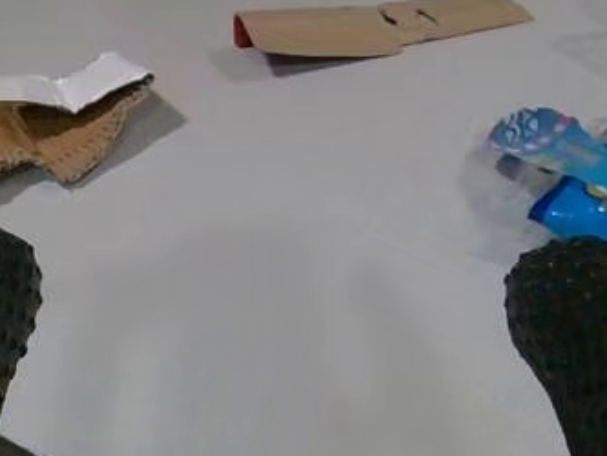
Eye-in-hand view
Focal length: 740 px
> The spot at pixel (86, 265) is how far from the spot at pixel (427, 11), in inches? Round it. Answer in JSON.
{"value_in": 10}
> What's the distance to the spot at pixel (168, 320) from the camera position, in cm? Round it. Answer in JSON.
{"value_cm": 23}
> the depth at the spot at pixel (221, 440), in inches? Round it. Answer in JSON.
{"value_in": 7}
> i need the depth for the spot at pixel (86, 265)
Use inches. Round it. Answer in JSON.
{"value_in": 10}
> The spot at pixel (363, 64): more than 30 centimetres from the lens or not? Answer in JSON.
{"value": true}
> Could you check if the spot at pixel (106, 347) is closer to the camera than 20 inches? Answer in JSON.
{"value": true}
